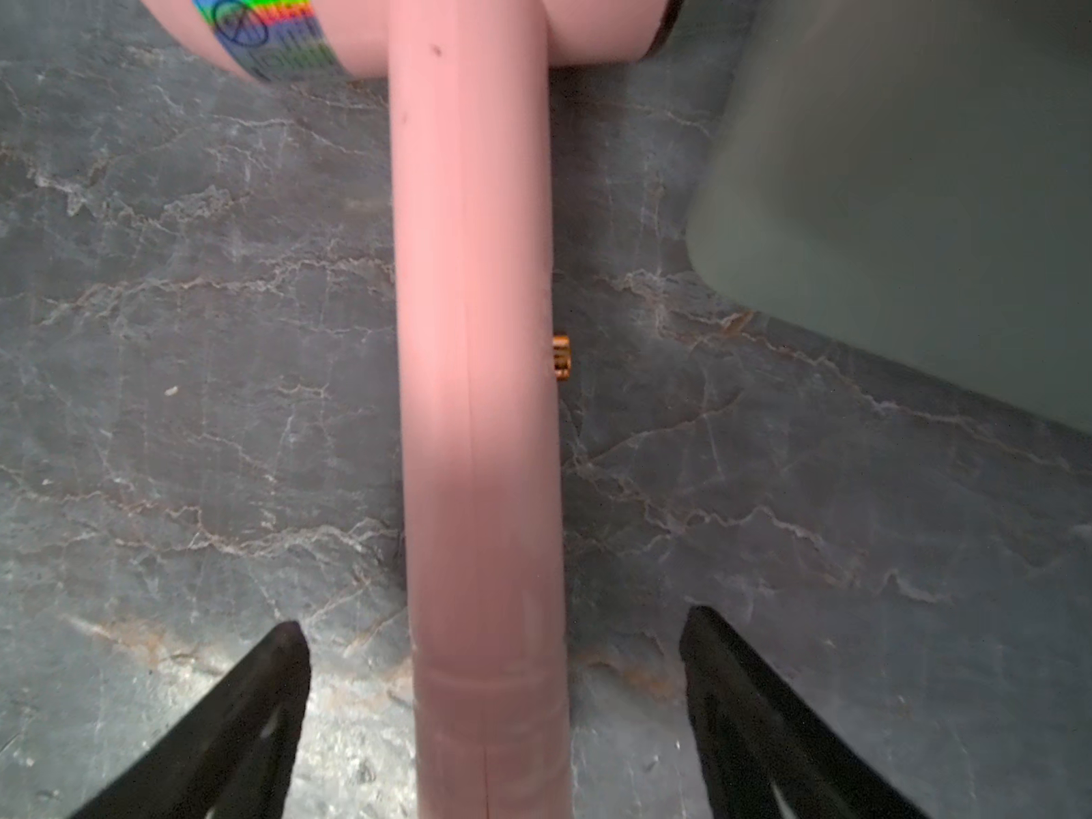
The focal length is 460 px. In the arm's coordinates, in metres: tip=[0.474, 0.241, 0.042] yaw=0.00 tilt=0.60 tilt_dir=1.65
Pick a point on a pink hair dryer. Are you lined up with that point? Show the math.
Pink hair dryer: at (465, 55)
Spot straight below the gripper: (491, 658)
Gap right in the image ≈ -0.005 m
Gap up in the image ≈ 0.107 m
Image right, in the arm's axes = (cos(yaw), sin(yaw)) = (cos(0.00), sin(0.00)) = (1.000, 0.000)
Image up, in the arm's axes = (-sin(yaw), cos(yaw)) = (0.000, 1.000)
Move = gap right × image right + gap up × image up = -0.005 × (1.000, 0.000) + 0.107 × (0.000, 1.000) = (-0.005, 0.107) m
Goal = tip + move = (0.474, 0.241) + (-0.005, 0.107) = (0.469, 0.348) m
Distance to move = √((-0.005)² + 0.107²) = 0.107 m
Lined up (within 0.02 m)? 0.107 ≥ 0.02, so no
